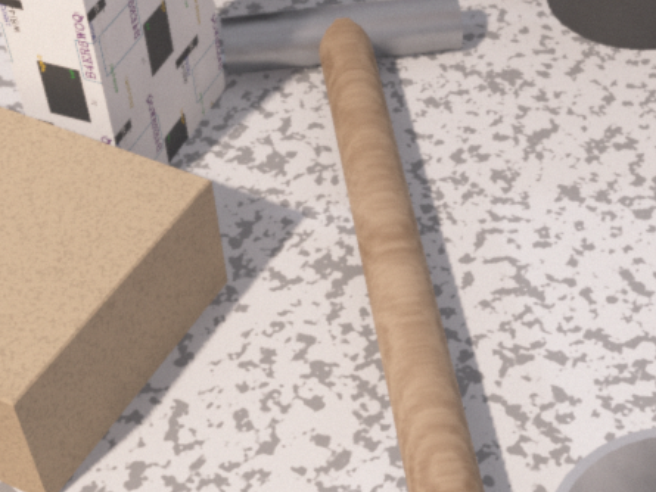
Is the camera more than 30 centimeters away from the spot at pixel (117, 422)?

yes

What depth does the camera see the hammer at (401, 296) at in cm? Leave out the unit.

47.7

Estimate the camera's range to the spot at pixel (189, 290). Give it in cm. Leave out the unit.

49.4

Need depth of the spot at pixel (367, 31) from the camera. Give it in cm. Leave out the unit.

59.8

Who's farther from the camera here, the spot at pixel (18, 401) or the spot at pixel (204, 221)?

spot at pixel (204, 221)

